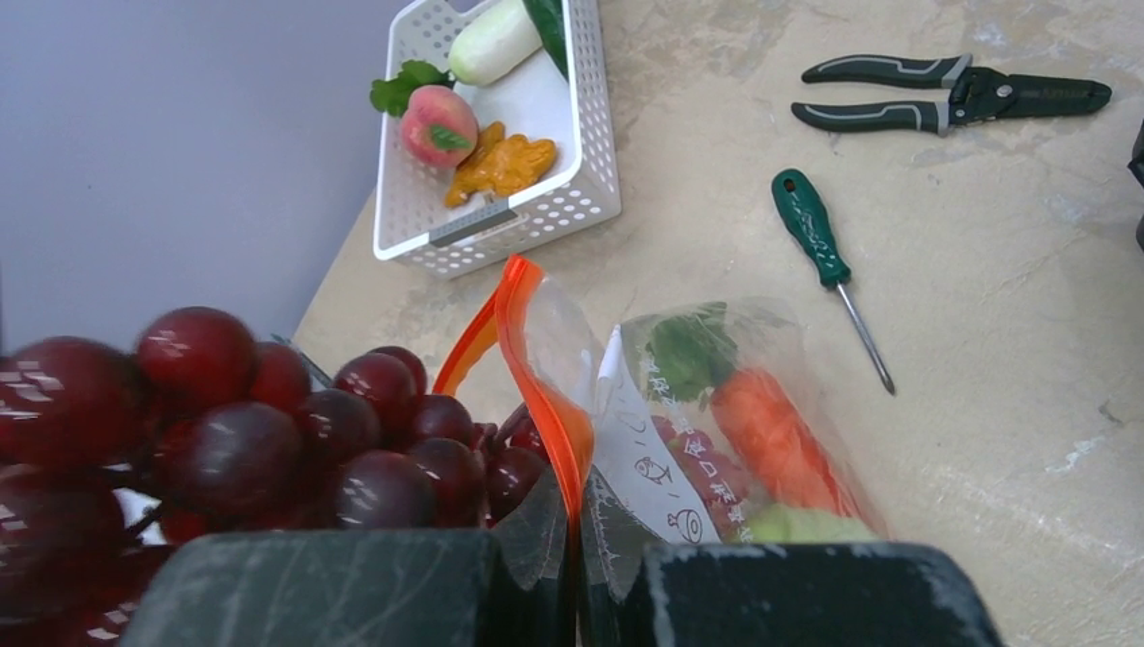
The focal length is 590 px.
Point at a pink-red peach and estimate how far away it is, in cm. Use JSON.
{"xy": [439, 121], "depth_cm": 51.5}
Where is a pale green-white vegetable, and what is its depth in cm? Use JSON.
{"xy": [498, 41], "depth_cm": 56.3}
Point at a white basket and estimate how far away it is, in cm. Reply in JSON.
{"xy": [431, 236], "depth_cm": 46.6}
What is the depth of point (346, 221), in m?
0.70
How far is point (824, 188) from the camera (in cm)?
40.1
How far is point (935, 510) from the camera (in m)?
0.32
